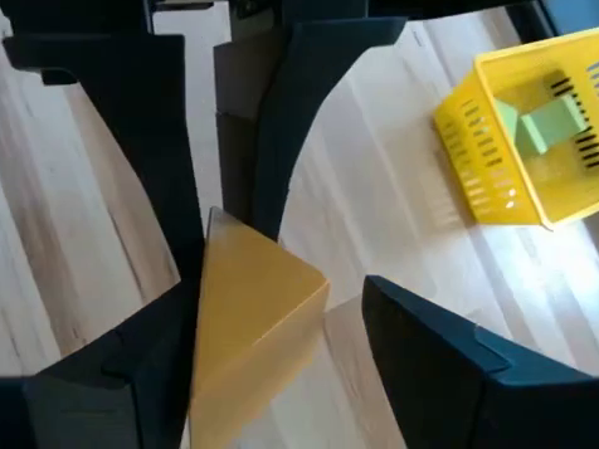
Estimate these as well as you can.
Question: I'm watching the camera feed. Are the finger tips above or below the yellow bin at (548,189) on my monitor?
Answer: Below

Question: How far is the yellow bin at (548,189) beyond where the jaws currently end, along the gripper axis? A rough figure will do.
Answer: 20 centimeters

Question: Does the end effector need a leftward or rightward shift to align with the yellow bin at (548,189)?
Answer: Right

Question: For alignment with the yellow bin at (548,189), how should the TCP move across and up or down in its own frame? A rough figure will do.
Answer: 22 centimeters right, 3 centimeters down

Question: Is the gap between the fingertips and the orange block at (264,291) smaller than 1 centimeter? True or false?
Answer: False

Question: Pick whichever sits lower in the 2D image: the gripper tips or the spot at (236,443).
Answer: The spot at (236,443)

